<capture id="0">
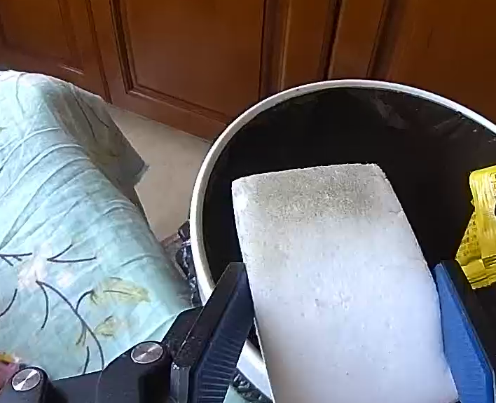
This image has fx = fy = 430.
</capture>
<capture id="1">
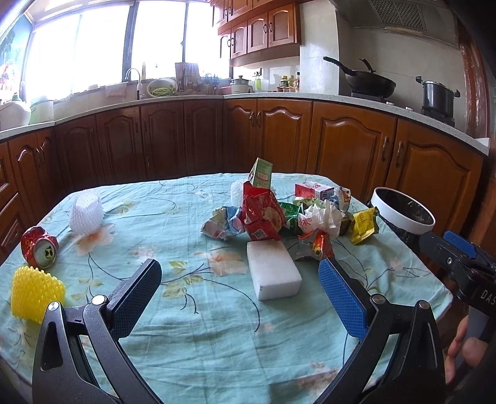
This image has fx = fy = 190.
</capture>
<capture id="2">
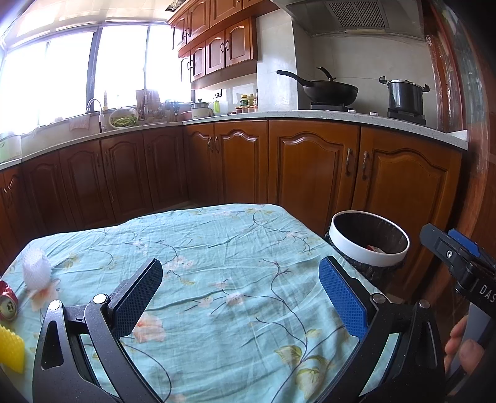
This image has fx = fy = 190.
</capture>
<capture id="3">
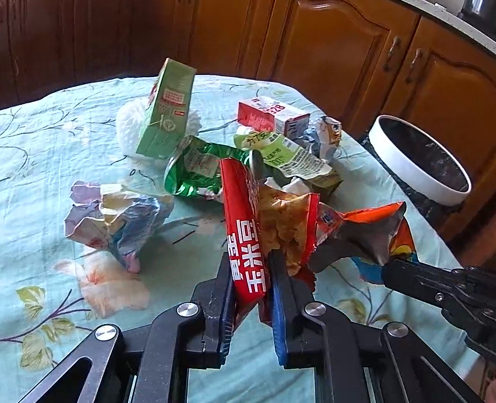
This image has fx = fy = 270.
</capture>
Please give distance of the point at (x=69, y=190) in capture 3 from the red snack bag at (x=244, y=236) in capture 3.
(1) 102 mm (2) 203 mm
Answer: (2) 203 mm
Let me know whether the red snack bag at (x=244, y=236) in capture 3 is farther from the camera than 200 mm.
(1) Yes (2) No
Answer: (2) No
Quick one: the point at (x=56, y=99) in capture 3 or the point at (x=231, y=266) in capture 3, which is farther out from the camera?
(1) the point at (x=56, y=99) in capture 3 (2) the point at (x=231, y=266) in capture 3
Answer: (1) the point at (x=56, y=99) in capture 3
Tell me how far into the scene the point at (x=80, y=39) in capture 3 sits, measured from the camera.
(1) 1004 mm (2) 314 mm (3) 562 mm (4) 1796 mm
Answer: (1) 1004 mm
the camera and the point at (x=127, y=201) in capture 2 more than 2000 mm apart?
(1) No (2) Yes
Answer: (1) No
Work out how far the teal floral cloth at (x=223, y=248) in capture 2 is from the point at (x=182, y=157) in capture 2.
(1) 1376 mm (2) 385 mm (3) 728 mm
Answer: (1) 1376 mm
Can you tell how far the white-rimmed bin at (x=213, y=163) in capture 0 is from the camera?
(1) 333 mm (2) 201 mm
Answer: (2) 201 mm
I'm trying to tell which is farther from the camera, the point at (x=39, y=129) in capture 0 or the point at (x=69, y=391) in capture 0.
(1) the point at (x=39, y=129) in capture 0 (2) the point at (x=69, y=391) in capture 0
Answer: (1) the point at (x=39, y=129) in capture 0
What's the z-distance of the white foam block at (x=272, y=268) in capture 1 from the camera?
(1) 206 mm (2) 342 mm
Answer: (1) 206 mm
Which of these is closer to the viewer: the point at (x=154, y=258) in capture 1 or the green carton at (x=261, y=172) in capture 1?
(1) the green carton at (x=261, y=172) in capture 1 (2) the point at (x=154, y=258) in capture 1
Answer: (2) the point at (x=154, y=258) in capture 1
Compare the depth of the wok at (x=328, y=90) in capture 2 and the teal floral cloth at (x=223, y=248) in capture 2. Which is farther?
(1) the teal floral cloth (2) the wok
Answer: (2) the wok
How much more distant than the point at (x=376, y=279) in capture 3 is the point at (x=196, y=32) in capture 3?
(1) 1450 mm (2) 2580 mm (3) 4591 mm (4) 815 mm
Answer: (4) 815 mm
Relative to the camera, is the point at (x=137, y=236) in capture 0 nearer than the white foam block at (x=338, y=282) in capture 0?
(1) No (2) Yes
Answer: (1) No
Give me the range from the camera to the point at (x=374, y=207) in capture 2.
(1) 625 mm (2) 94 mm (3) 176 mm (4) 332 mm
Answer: (1) 625 mm
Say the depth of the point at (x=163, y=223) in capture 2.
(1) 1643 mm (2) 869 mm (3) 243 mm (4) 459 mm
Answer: (4) 459 mm
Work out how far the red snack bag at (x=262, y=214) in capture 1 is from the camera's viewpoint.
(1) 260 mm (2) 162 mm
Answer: (1) 260 mm
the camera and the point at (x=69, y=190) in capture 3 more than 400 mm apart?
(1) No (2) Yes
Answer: (1) No
